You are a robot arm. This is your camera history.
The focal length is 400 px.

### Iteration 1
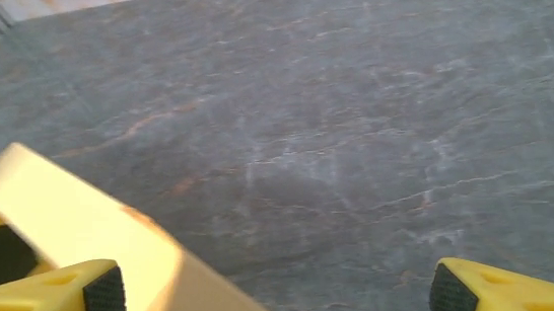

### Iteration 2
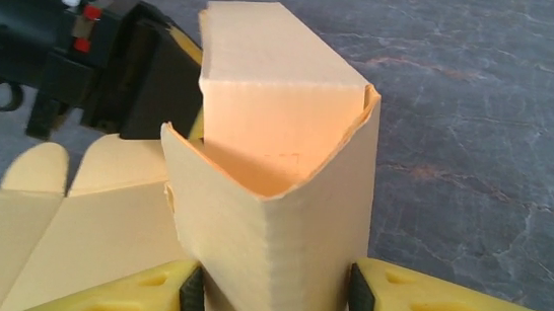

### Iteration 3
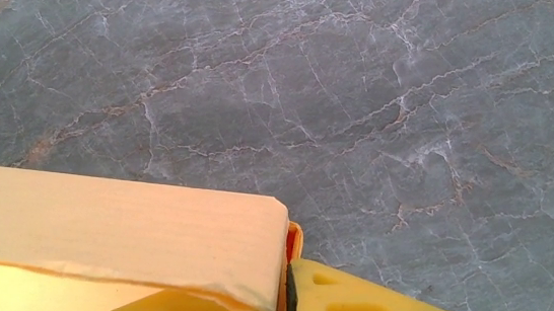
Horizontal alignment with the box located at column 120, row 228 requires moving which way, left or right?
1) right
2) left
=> 2
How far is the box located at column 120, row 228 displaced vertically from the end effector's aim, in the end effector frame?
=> up 1.3 centimeters
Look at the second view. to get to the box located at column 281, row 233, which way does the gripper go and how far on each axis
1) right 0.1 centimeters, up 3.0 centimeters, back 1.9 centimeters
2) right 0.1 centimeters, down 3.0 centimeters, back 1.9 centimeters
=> 1
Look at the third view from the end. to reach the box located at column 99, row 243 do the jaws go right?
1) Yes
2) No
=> 2
